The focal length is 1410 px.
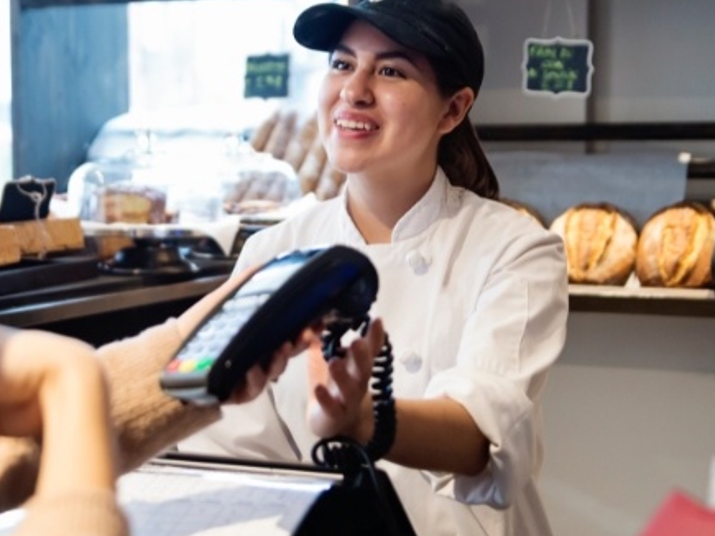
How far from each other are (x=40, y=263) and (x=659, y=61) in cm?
162

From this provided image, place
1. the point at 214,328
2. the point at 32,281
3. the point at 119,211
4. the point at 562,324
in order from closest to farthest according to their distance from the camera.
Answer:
1. the point at 214,328
2. the point at 562,324
3. the point at 32,281
4. the point at 119,211

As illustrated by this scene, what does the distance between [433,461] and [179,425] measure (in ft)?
1.82

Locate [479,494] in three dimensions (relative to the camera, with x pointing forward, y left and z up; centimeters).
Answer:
(180, -15, -29)

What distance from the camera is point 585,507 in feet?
11.8

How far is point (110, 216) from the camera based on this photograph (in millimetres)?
3250

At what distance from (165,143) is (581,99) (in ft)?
3.74

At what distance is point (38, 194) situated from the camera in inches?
116

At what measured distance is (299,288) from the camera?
1103mm

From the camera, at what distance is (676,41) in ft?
11.4

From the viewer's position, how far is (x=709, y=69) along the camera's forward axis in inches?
136

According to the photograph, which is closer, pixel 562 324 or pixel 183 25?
pixel 562 324

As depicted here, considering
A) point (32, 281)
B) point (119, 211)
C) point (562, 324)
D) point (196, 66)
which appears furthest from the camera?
point (196, 66)

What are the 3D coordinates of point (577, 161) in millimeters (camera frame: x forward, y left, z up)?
(3413, -529, 255)

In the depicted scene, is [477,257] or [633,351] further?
[633,351]

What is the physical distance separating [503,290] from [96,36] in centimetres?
245

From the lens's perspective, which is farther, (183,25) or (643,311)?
(183,25)

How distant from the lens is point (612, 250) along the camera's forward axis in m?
3.14

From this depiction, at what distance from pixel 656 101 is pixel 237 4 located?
4.11 ft

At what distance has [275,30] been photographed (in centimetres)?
400

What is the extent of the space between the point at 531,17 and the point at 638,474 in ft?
3.88

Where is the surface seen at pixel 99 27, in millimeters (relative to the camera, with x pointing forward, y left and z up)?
(4096, 755, 705)

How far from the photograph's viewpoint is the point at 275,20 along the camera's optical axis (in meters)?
4.00
